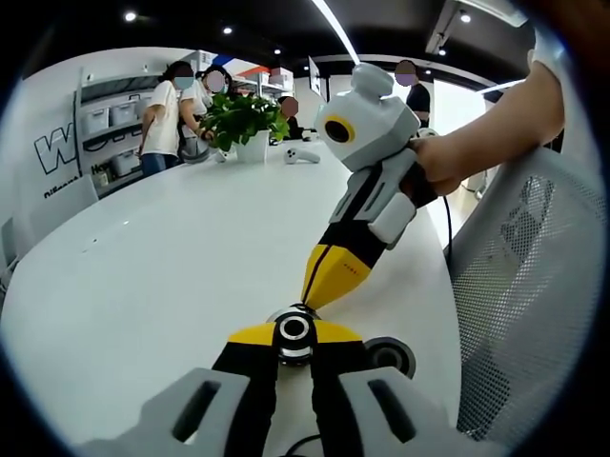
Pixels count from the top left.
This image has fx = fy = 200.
The camera sees the small metal wheel seen at column 293, row 329 at a depth of 5 inches.
Straight-line distance, the small metal wheel seen at column 293, row 329 to the spot at column 233, row 348: 2 inches.
Of the spot at column 233, row 348 and the spot at column 193, row 248, the shallower in depth is the spot at column 233, row 348.
The camera is separated from the spot at column 268, row 273 by 8 inches.
Out of the spot at column 299, row 288 and the spot at column 402, row 312, closest to the camera is the spot at column 402, row 312.
